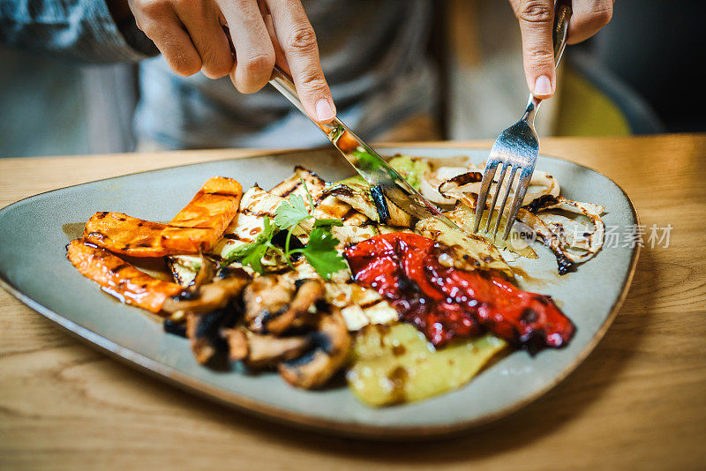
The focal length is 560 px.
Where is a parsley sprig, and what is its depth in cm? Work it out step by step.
Pixel: (289, 224)
Endpoints: (224, 257), (334, 236)
Size in pixels = sqrt((334 - 224)^2 + (257 - 236)^2) = 112 px
Real size ≈ 5.1 cm
Depth = focal length * real size / size in pixels = 560 * 5.1 / 112 = 25.5 cm
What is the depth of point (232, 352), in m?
0.206
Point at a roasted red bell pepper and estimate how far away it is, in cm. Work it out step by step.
Pixel: (454, 295)
Endpoints: (344, 252), (570, 339)
Size in pixels = sqrt((570 - 344)^2 + (339 - 252)^2) = 242 px
Real size ≈ 10.1 cm
Depth = focal length * real size / size in pixels = 560 * 10.1 / 242 = 23.4 cm
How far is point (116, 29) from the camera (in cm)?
34.4
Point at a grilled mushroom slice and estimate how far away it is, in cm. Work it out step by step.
Pixel: (209, 295)
Endpoints: (166, 310), (249, 280)
Size in pixels = sqrt((249 - 166)^2 + (310 - 280)^2) = 88 px
Real size ≈ 3.6 cm
Depth = focal length * real size / size in pixels = 560 * 3.6 / 88 = 22.9 cm
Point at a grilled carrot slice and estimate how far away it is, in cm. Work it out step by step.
Pixel: (176, 231)
Endpoints: (86, 240), (238, 205)
Size in pixels = sqrt((238 - 86)^2 + (240 - 205)^2) = 156 px
Real size ≈ 7.5 cm
Depth = focal length * real size / size in pixels = 560 * 7.5 / 156 = 26.9 cm
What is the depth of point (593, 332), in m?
0.217
